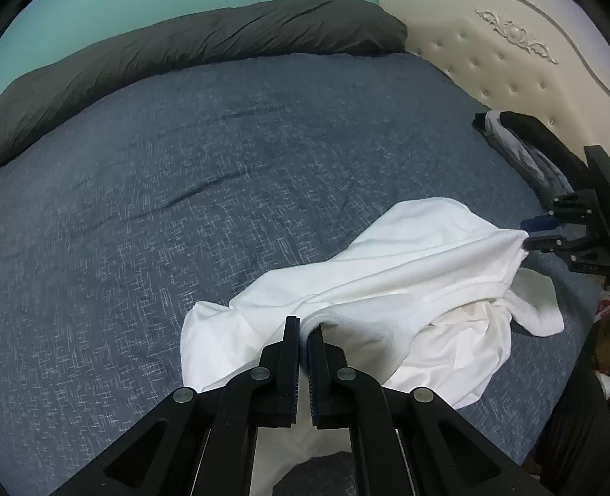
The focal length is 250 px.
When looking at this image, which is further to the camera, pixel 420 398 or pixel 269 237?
pixel 269 237

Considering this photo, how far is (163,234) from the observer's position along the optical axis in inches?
10.02

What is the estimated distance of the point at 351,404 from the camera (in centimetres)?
6.7

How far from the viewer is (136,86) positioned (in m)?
0.486

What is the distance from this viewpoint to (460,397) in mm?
168

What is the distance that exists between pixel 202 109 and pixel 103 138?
22.3 centimetres

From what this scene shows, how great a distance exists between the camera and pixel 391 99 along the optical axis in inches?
21.17

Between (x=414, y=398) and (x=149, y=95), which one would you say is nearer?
(x=414, y=398)

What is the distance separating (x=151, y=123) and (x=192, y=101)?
0.353ft

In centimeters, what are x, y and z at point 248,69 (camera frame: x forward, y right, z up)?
(56.0, -15.6, 50.4)

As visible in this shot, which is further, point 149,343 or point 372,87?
point 372,87

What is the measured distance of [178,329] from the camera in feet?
0.672

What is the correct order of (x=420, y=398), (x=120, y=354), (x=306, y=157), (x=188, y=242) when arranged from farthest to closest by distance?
(x=306, y=157)
(x=188, y=242)
(x=120, y=354)
(x=420, y=398)

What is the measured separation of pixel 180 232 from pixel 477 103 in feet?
3.584

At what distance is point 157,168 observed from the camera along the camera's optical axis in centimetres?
31.2

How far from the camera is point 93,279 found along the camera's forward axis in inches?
8.20

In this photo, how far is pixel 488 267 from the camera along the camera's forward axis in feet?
0.619

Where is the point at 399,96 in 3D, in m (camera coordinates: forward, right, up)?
(0.560, 0.259, 0.417)

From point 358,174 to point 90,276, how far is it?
0.384 m

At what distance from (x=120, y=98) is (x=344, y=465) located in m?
0.856

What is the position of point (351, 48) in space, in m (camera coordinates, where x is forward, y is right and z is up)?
(0.731, 0.186, 0.782)

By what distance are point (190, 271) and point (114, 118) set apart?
48.8 centimetres

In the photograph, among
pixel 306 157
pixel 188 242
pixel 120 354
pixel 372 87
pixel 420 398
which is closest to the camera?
pixel 420 398
